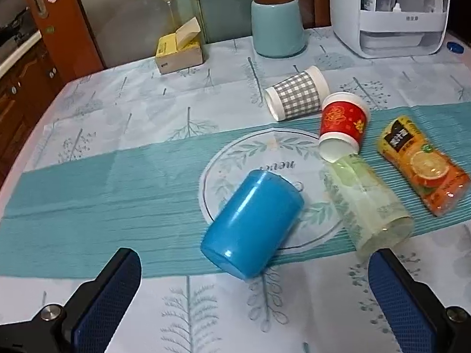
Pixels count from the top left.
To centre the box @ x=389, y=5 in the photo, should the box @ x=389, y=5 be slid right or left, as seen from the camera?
left
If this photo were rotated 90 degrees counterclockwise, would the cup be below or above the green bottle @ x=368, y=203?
below
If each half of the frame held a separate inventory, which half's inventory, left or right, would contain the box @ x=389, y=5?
right
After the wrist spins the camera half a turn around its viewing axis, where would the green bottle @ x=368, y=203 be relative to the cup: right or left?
left
